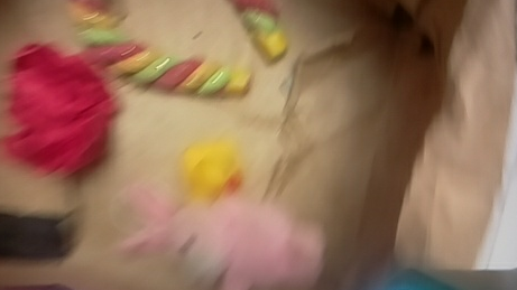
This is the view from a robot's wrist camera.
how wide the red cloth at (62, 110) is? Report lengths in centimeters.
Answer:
Roughly 4.1 cm
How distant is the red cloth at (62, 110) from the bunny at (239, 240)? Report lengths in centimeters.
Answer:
Roughly 9.6 cm
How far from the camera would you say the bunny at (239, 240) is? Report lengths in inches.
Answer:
Roughly 6.8 in
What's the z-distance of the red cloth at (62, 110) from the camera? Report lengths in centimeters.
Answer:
Roughly 15.1 cm
